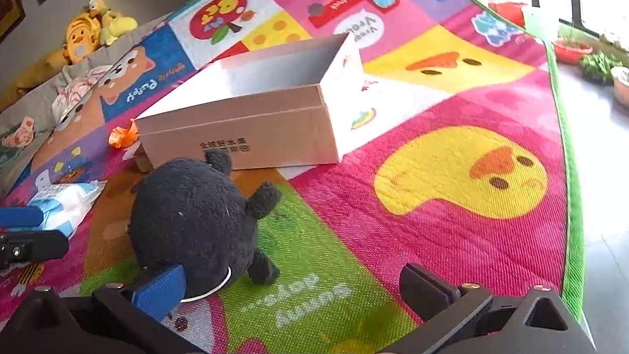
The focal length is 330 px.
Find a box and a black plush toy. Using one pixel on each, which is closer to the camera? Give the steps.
Box: at (276, 106), depth: about 24.7 cm
Black plush toy: at (190, 216), depth: about 15.3 cm
Compare the depths: 15.3 < 24.7
Closer: black plush toy
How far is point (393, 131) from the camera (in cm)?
27.9
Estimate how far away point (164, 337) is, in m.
0.06
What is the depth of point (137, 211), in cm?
15.8
